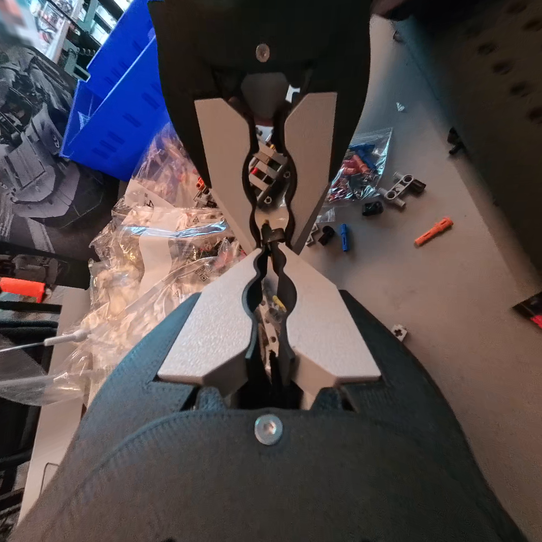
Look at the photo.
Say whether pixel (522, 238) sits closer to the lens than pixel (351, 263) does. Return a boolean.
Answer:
True
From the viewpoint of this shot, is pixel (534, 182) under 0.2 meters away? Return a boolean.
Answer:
True
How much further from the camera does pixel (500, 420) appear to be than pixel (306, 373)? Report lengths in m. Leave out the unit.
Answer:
0.055
